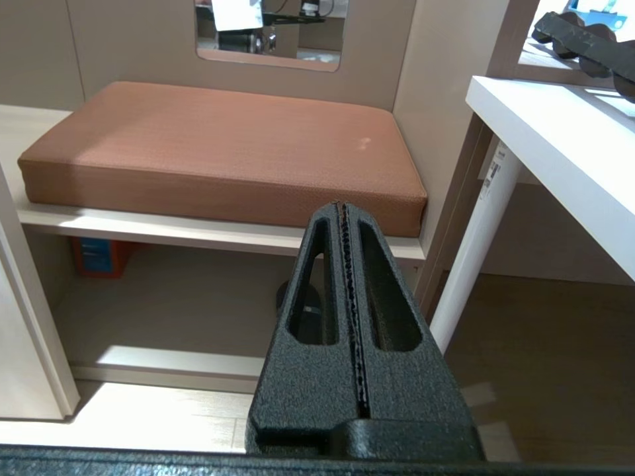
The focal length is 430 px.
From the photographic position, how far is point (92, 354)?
2.937 feet

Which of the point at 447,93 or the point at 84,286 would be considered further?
the point at 84,286

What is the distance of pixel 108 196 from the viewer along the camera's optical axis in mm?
709

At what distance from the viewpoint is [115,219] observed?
71.1 centimetres

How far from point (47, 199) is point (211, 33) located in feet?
1.745

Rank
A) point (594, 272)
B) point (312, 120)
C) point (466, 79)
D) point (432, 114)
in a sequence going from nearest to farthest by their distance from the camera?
point (466, 79) < point (432, 114) < point (312, 120) < point (594, 272)

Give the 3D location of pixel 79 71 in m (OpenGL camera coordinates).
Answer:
(-0.580, 0.406, -1.004)

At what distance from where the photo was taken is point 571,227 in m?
1.304

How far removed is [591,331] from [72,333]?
1371 millimetres

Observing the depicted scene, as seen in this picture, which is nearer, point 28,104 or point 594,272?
point 28,104

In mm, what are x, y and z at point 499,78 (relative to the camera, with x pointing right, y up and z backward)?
(233, 205, -554)

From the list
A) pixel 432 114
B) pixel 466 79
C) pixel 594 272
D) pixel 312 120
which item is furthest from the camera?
pixel 594 272

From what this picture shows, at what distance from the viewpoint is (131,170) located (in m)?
0.686

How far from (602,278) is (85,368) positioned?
5.078 feet

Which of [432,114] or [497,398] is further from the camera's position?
[497,398]

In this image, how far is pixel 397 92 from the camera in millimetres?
1056

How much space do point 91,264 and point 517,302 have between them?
1.192 metres

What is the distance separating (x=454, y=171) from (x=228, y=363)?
0.623 metres

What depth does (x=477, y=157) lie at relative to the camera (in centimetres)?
61.6

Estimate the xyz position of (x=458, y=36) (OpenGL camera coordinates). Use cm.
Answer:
(21.4, 30.9, -65.8)

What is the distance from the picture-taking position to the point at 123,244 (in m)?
1.074

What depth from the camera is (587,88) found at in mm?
562

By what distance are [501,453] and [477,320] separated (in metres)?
0.359
